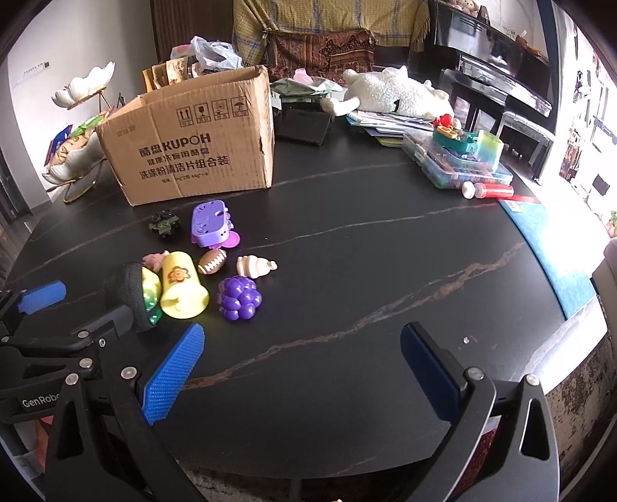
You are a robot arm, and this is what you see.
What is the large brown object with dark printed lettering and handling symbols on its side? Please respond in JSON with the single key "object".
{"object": "cardboard box"}
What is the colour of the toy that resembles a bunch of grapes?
Purple
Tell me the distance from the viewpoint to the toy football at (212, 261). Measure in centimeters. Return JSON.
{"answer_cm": 21.6}
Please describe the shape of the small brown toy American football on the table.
It is an oval with pointed ends.
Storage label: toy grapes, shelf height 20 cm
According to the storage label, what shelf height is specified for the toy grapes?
20 cm
